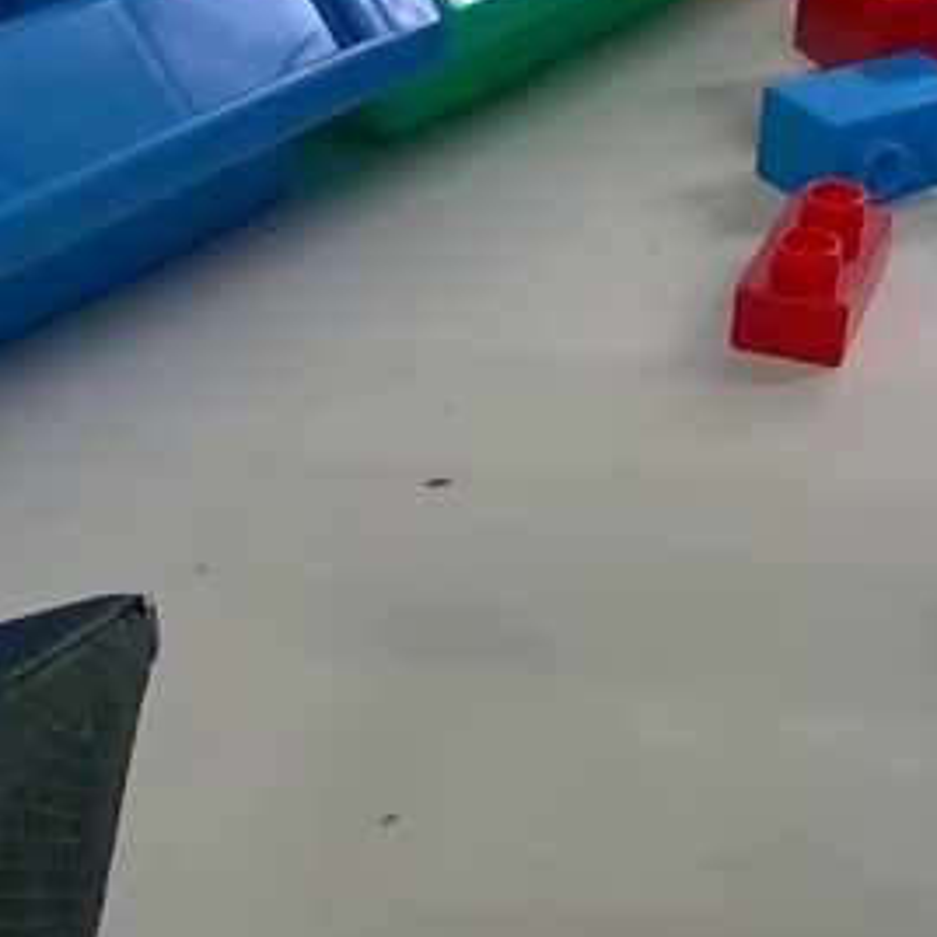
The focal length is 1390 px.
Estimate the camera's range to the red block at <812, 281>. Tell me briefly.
Seen from the camera, the red block at <812, 281> lies at a depth of 189 mm.
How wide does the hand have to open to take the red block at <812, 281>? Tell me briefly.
The red block at <812, 281> has a width of 16 mm.
